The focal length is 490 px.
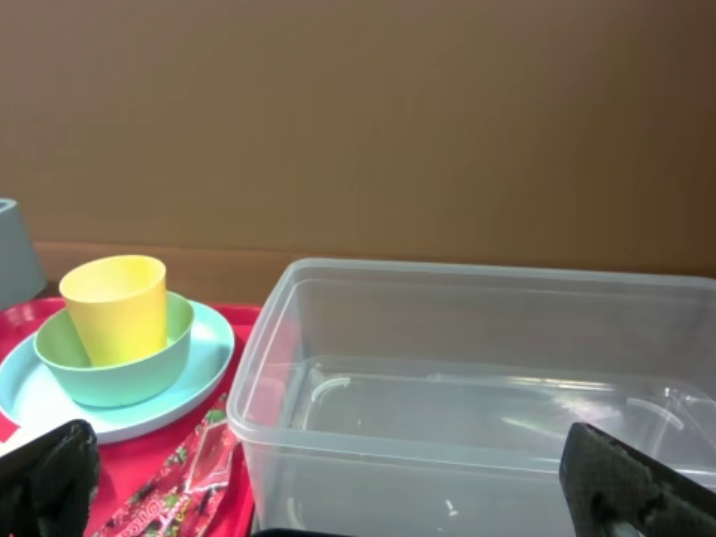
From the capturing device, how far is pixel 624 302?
0.358 metres

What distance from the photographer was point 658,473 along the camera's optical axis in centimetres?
7.4

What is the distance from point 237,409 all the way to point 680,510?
186mm

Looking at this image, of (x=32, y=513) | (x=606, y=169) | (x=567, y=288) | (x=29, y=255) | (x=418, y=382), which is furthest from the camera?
(x=606, y=169)

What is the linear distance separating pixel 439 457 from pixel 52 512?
16.1 centimetres

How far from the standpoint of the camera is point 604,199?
576mm

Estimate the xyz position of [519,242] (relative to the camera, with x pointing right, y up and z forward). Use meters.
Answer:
(0.197, 0.032, 0.605)

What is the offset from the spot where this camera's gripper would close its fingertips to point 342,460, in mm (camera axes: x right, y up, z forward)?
(-1, -50, 119)

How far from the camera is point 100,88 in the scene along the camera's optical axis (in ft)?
1.801

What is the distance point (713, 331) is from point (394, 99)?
36.4 cm

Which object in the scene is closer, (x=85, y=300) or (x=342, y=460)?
(x=342, y=460)

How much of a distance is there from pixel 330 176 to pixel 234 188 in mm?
121

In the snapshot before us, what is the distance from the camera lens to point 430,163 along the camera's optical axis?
0.568 m

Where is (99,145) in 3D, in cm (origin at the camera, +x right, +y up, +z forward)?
(-32.1, 15.3, 57.9)

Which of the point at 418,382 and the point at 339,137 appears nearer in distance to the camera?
the point at 418,382

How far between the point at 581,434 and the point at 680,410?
0.347 m

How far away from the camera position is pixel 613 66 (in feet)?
1.688

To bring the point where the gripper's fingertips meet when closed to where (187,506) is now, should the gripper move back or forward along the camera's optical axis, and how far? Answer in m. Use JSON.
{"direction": "forward", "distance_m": 0.177}

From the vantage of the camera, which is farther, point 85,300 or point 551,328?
point 551,328

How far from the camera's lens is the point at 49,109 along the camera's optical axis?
56.3 centimetres

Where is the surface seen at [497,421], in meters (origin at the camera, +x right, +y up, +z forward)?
(0.100, -0.110, 0.355)

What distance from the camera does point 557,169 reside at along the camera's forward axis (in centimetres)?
56.3

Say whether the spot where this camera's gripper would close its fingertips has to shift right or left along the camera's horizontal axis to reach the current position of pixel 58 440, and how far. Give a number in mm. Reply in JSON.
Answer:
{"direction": "left", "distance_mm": 45}

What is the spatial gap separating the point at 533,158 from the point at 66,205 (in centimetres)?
59.0

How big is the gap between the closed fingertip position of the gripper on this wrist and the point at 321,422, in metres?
0.261

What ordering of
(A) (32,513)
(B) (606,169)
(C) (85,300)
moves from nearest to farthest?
1. (A) (32,513)
2. (C) (85,300)
3. (B) (606,169)

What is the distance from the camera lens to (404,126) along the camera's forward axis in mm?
551
